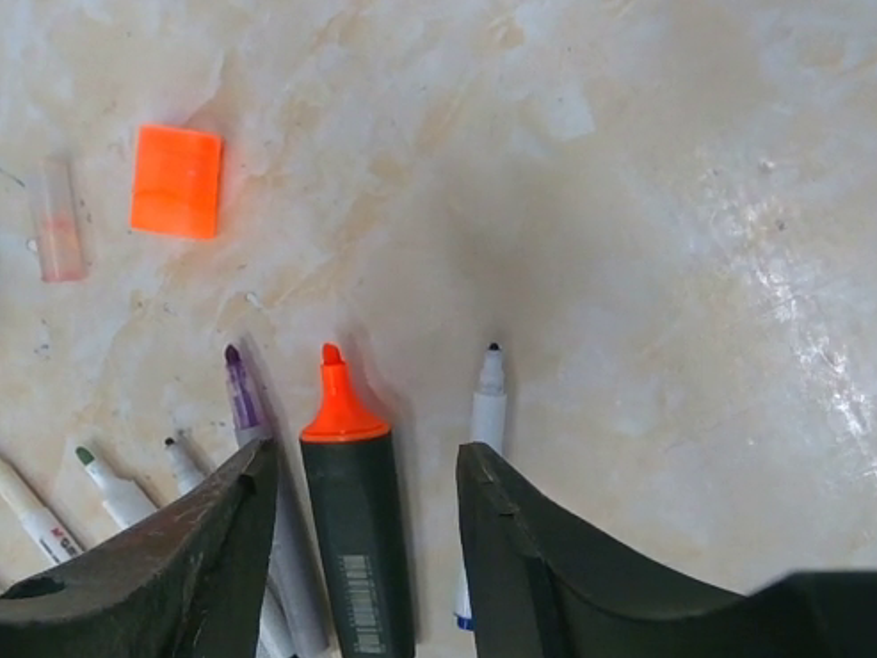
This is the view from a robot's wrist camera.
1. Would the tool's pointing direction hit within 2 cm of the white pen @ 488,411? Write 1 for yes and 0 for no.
0
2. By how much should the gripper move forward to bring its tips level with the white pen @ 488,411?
35 mm
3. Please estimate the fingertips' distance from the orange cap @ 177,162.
112 mm
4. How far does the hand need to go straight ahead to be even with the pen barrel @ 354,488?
20 mm
